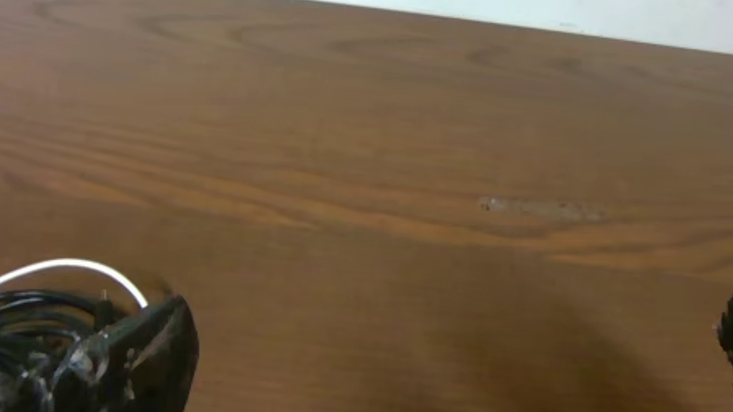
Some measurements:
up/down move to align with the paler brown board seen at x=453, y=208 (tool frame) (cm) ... down: 11
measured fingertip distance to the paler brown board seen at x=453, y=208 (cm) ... 26
